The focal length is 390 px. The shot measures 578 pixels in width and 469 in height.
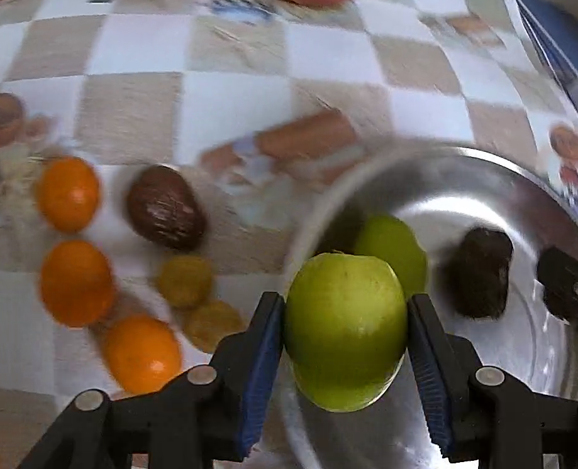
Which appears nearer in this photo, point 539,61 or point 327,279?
point 327,279

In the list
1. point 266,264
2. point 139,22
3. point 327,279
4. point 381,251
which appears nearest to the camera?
point 327,279

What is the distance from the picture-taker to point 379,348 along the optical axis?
0.323 feet

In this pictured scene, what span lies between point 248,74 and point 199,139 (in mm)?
55

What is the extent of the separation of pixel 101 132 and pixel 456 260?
217 millimetres

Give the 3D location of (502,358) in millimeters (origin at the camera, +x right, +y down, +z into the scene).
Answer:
(128, 80, 204)

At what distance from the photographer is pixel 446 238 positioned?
0.220m

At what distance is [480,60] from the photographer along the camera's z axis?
0.281m

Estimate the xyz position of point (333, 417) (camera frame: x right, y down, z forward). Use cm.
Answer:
(2.0, 9.1, 17.5)

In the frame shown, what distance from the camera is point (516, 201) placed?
224mm

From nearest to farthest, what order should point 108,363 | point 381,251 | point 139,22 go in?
point 108,363 → point 381,251 → point 139,22

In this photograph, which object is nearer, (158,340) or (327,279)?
(327,279)

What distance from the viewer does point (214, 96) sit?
0.715 ft

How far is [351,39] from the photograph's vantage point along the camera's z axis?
10.14 inches

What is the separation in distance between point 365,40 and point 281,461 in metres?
0.280

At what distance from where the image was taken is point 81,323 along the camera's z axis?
0.152 metres

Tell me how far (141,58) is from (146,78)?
19 mm

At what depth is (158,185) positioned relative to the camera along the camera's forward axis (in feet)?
0.560

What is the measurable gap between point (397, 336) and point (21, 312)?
7.12 inches

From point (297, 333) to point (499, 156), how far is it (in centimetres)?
18.5

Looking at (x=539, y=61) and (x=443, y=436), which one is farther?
(x=539, y=61)

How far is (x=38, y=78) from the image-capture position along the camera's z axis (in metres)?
0.200

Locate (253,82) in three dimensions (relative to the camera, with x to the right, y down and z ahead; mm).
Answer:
(-24, -93, 225)
